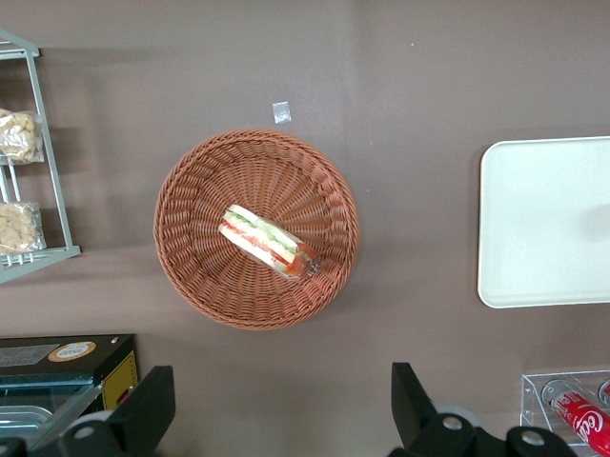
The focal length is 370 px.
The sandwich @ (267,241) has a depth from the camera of 0.489m.
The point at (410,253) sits 0.592m from the camera.
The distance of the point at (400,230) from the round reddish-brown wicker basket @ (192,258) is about 0.331m.
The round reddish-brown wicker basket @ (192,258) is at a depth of 0.576m.
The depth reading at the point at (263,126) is 0.563m.
